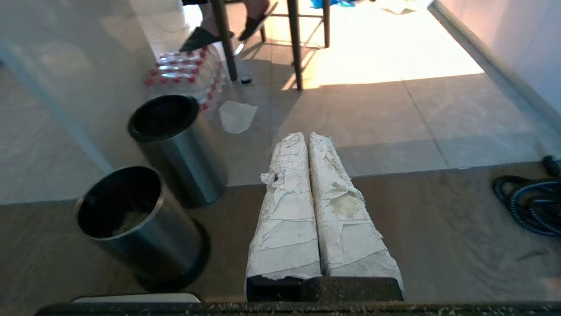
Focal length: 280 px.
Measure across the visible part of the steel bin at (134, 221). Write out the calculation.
Physical span ≈ 35.9 cm
Opposite edges: (101, 178), (182, 284)
Span in pixels = √((182 - 101)² + (284 - 178)²) = 133 px
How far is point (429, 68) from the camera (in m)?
1.37
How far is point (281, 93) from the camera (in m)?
1.35
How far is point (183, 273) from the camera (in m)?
0.78
